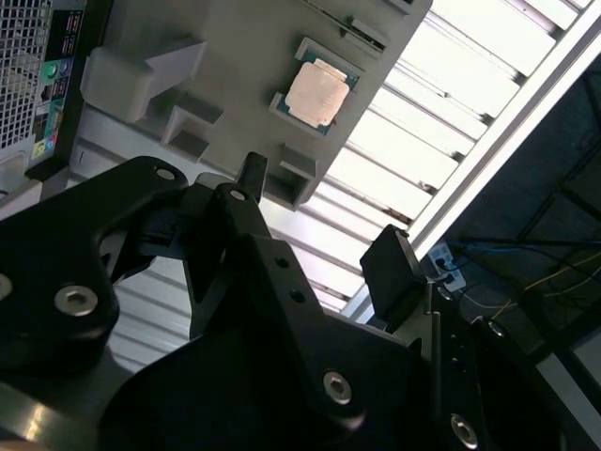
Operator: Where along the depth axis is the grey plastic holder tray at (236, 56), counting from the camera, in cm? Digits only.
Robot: 30.2
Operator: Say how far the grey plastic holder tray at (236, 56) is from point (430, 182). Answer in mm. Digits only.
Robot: 212
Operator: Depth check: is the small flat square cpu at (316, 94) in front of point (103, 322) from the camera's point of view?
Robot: no
